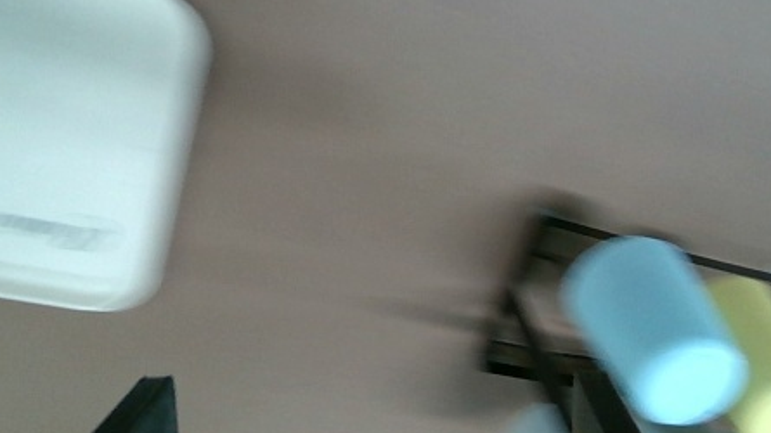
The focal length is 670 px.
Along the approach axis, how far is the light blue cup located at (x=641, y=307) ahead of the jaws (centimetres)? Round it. 19
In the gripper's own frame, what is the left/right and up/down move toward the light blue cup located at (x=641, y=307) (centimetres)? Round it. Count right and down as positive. +13, +5
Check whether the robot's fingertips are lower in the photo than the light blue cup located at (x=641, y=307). yes
